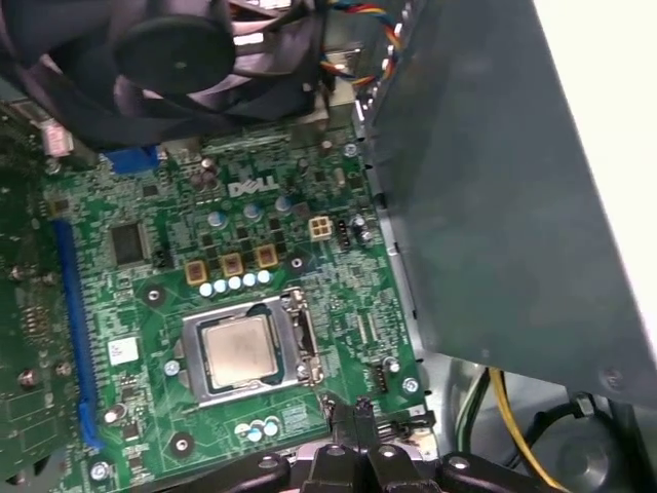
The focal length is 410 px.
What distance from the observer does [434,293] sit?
193mm

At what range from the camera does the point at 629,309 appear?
8.3 centimetres

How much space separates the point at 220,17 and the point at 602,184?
0.363 feet

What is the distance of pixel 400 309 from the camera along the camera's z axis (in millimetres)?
221

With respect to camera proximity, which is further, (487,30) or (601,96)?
(487,30)

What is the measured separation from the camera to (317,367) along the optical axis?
209 mm

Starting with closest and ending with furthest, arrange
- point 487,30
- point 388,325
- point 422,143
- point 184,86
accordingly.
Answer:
point 487,30
point 184,86
point 422,143
point 388,325

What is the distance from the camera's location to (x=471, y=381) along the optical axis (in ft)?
0.743

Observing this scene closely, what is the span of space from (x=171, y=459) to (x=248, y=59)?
0.622 feet

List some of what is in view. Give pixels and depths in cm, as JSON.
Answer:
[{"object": "cpu", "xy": [238, 350], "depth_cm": 20.3}, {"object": "power supply", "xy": [513, 185], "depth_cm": 11.4}, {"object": "black round fan", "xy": [176, 52], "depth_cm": 12.1}]

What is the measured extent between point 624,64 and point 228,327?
0.182m

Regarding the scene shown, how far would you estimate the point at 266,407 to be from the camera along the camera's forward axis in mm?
206

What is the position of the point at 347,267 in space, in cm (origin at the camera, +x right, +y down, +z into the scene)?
(1.0, 0.9, 22.1)

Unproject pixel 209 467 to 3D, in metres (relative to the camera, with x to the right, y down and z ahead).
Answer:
(-0.059, 0.107, 0.198)

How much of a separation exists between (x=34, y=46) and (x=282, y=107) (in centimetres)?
8.5

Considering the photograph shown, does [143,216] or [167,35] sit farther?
[143,216]

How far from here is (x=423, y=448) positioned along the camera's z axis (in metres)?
0.194

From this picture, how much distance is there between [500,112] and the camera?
0.112m
